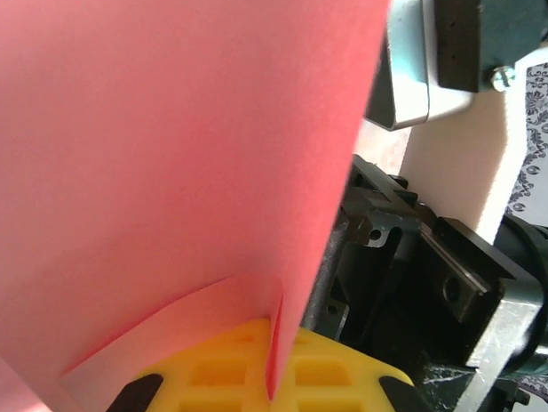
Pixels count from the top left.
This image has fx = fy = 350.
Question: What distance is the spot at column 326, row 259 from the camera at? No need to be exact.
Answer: about 3 in

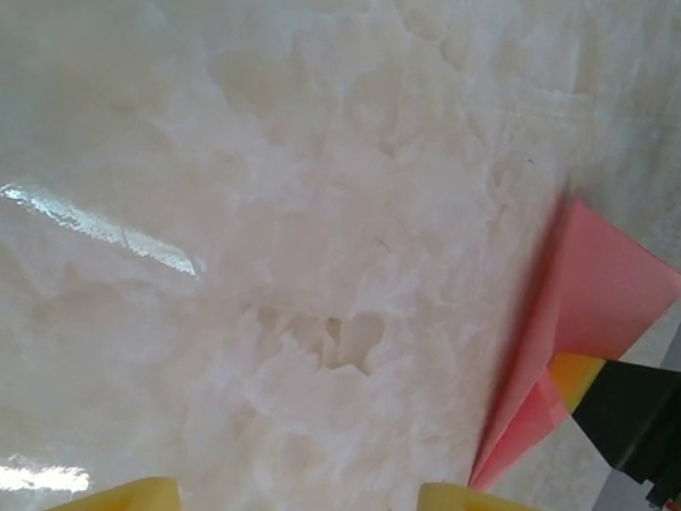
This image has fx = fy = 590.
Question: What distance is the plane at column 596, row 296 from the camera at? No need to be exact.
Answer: about 14 in

